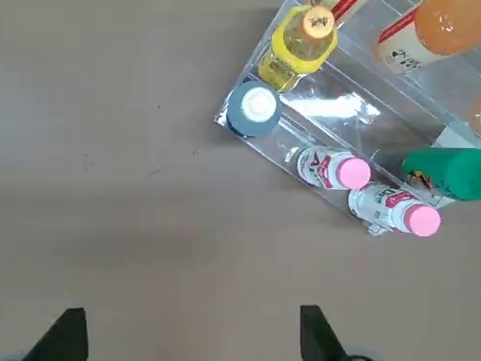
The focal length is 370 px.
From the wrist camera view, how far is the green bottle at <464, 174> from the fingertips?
40.3 centimeters
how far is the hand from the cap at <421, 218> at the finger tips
40.1 centimeters
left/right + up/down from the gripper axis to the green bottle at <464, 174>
right: 29.4 centimeters, up: 3.0 centimeters
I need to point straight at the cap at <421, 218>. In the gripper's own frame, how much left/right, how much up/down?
right: 26.3 centimeters, down: 2.9 centimeters
